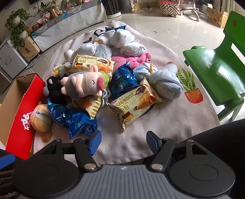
1. Point x=115, y=160 — depth (meters)?
Point x=115, y=160 has a depth from the camera of 0.246 metres.
2. Point x=50, y=40 vs the green plastic chair at x=217, y=73, which is nearer the lens?
Comparing point x=50, y=40 and the green plastic chair at x=217, y=73, the smaller distance from the camera belongs to the green plastic chair at x=217, y=73.
3. At what distance from the camera does point x=98, y=13 appear (meters)?
Looking through the camera, point x=98, y=13 is about 1.198 metres away.
4. In this photo, does point x=89, y=40 lie less than 0.3 metres from the point the shot was taken from?
no
